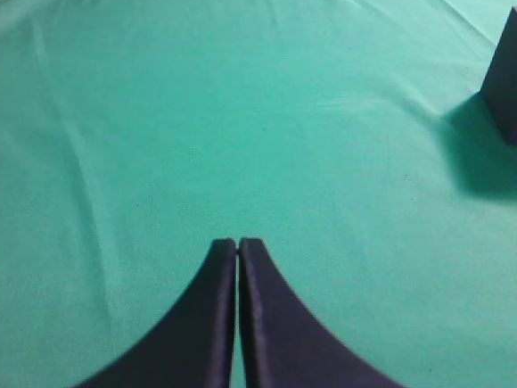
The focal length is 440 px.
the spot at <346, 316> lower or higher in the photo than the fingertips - Lower
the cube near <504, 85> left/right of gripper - Right
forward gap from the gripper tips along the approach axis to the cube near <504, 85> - 9.9 in
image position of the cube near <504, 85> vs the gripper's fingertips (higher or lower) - Higher
